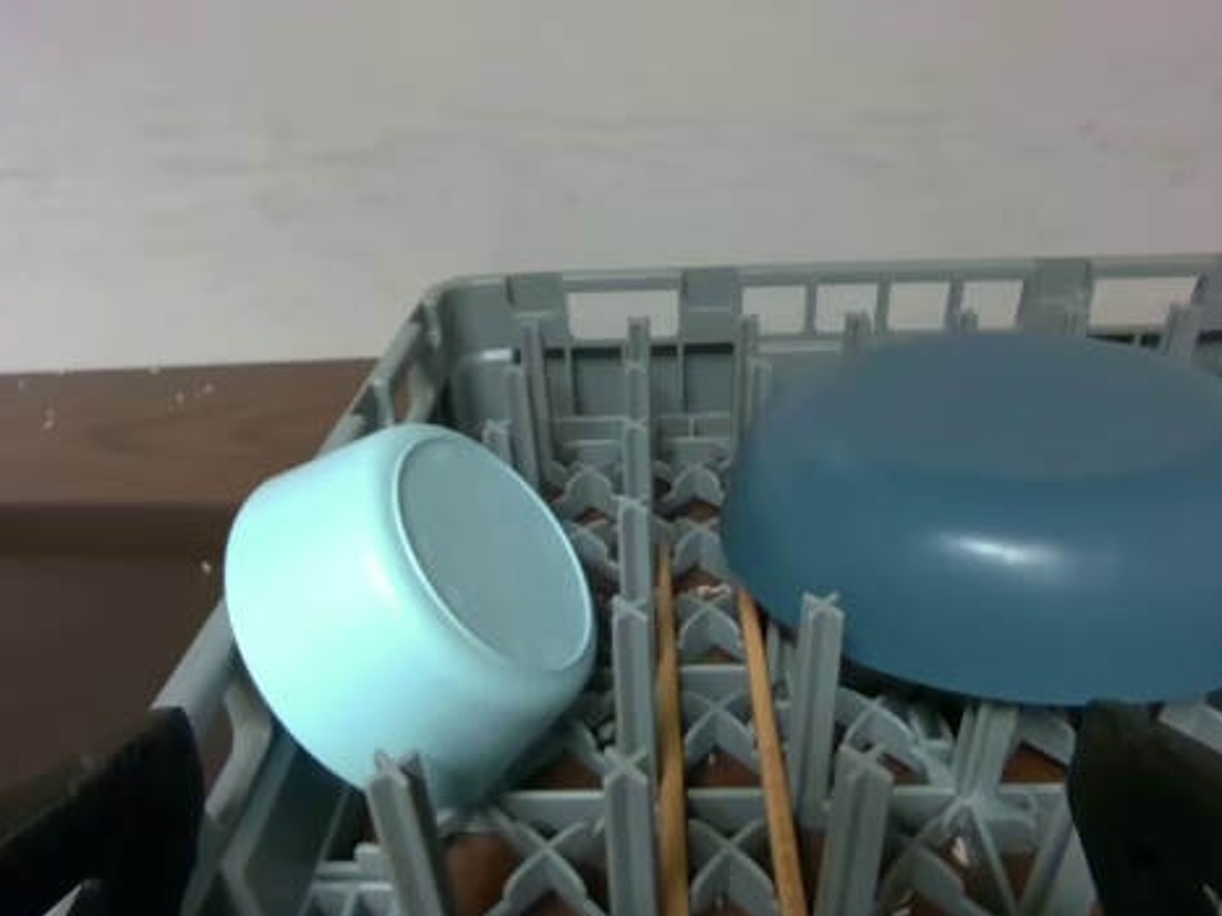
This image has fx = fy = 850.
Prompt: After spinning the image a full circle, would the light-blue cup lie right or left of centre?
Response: left

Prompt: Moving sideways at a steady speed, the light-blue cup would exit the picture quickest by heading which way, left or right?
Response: left

